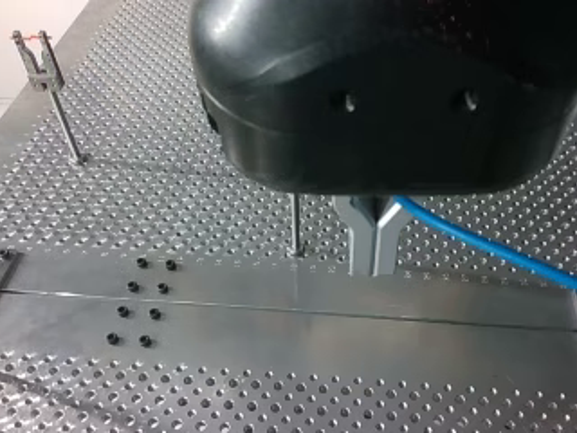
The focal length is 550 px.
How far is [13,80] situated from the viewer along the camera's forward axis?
6.165 ft

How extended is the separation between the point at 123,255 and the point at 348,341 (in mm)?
257

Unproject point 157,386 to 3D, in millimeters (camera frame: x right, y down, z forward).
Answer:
(-114, 150, 489)

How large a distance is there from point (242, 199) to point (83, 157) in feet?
0.700

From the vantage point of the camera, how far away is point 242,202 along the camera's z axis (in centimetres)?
64.5

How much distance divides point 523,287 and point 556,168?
0.205m

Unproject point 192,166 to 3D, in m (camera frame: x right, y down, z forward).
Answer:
(-0.118, -0.061, 0.690)

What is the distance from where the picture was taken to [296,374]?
49.2 centimetres

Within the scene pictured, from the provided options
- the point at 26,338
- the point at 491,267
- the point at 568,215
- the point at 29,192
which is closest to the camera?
the point at 26,338

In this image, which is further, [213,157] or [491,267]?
[213,157]

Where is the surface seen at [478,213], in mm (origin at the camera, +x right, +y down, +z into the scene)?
(221, -3, 623)

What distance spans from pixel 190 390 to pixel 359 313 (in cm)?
17.3

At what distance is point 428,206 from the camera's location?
25.01 inches

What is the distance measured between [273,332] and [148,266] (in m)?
0.155

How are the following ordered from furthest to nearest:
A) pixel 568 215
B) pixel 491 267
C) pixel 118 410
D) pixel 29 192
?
pixel 29 192, pixel 568 215, pixel 491 267, pixel 118 410

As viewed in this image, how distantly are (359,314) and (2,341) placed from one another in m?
0.334

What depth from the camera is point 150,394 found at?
0.485 meters

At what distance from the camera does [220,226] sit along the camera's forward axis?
62.0 cm

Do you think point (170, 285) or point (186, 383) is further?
point (170, 285)

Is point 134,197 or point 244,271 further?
point 134,197

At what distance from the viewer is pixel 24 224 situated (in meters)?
0.628

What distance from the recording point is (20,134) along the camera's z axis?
74.0 centimetres

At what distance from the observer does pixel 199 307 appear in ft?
1.790
